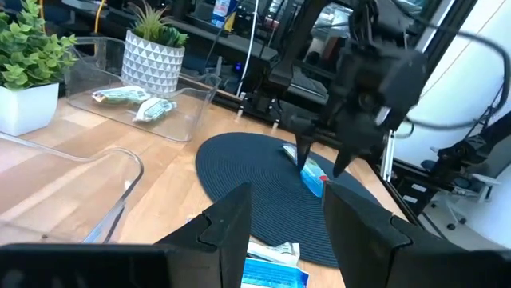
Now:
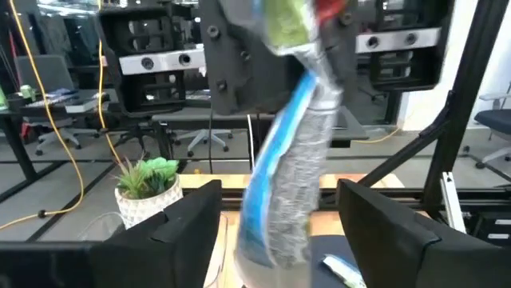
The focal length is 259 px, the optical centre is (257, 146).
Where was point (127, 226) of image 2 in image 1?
[128, 63]
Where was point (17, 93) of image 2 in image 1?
out of view
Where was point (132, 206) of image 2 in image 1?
[141, 44]
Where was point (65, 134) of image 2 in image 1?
hidden
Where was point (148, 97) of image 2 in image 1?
moved
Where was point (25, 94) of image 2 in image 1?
out of view
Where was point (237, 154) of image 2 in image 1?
hidden
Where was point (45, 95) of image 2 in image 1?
out of view
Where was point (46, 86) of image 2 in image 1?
out of view
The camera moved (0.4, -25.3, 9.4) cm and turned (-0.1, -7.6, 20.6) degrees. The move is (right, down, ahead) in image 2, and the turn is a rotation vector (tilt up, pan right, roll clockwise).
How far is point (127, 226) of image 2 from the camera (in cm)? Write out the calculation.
In image 1: (128, 63)
Lens distortion: small
With the camera's turn undone = (128, 63) rotated by (0.1, 7.6, -20.6) degrees = (148, 109)
Parallax in y = 109 - 226 = -117 px
Pixels from centre = 109 - 146 = -37 px
Depth = (focal length * move down - pixels from centre * move ahead) / parallax = (259 * (-25.3) - (-37) * 9.4) / (-117) = (-6552.7 - (-347.8)) / (-117) = -6204.9 / (-117) = 53.0 cm
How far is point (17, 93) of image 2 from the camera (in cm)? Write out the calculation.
In image 1: out of view, so can't triangulate
Estimated depth ≈ 204.8 cm
